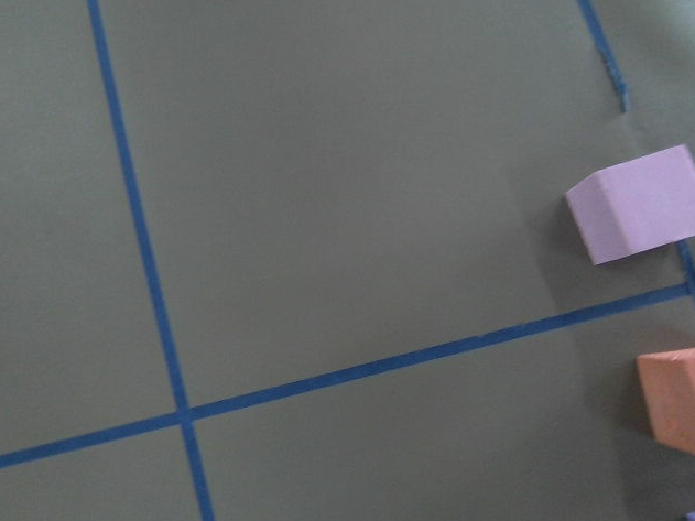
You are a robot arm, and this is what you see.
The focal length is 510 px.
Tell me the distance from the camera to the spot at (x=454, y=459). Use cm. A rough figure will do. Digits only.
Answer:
37
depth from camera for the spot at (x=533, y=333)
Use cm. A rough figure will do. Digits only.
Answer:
38
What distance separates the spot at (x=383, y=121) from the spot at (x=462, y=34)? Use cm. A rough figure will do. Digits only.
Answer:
10
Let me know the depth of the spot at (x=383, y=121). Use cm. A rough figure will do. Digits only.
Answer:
41
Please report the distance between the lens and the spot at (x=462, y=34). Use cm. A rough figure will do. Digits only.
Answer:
42
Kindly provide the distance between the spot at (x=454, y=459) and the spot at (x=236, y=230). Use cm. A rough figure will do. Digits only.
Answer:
24
